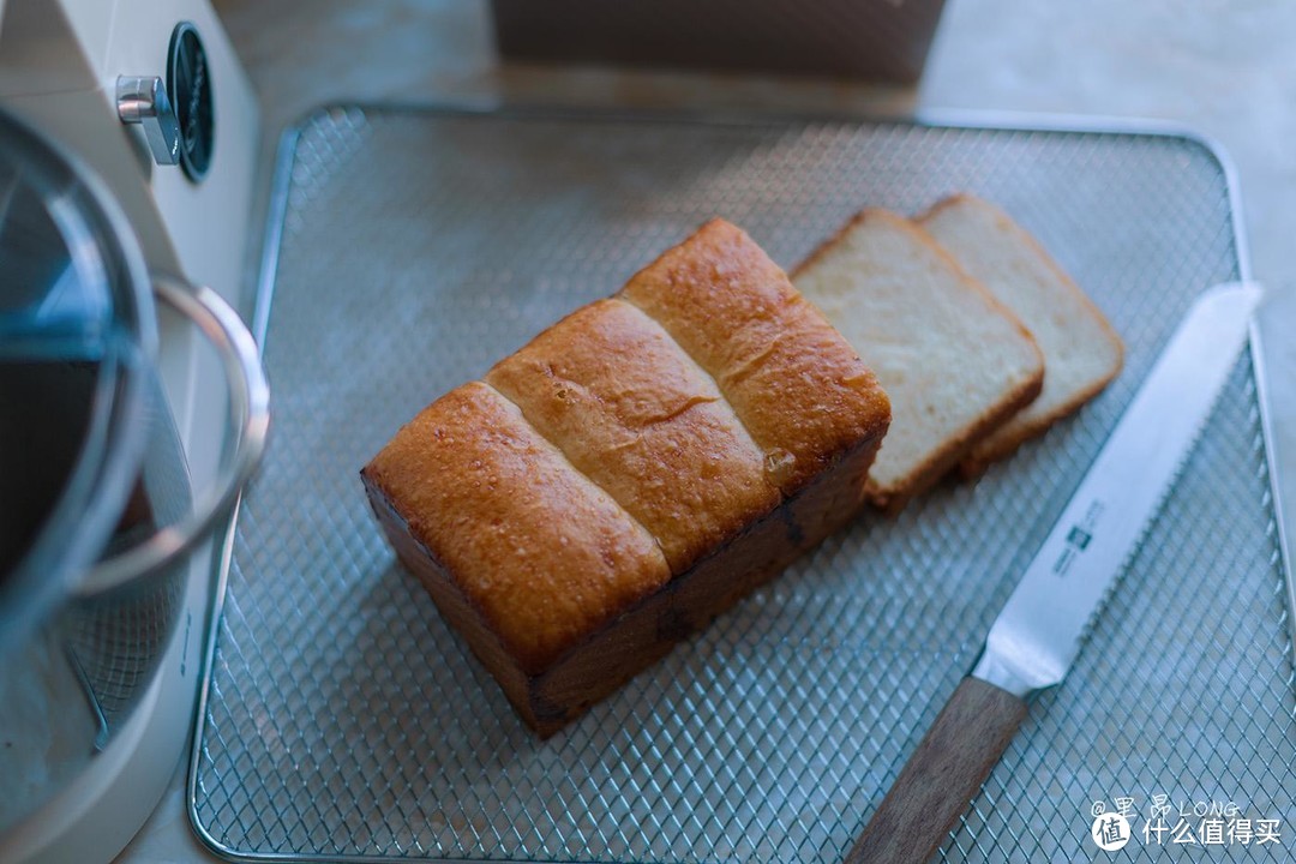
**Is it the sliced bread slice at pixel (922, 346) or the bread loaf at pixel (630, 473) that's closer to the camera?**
bread loaf

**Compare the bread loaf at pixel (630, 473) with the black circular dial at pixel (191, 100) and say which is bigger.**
bread loaf

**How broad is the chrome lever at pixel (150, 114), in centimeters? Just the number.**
1.8

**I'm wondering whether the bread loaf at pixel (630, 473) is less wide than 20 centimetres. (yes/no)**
yes

